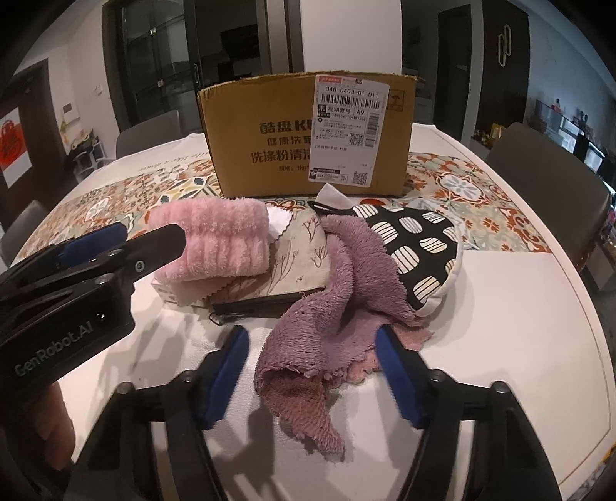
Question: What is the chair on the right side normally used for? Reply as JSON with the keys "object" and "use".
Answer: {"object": "chair", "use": "sitting on"}

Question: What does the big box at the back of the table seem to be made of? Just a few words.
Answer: Brown cardboard

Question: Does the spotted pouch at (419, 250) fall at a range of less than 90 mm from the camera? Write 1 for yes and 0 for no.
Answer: 0

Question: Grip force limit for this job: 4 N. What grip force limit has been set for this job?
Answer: The grip force limit is set to 4 N.

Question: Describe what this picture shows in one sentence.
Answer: Black and blue gripper fingers reach toward a pile of cloths and fabric items on a white table, with a large labelled box behind them and chairs around the table.

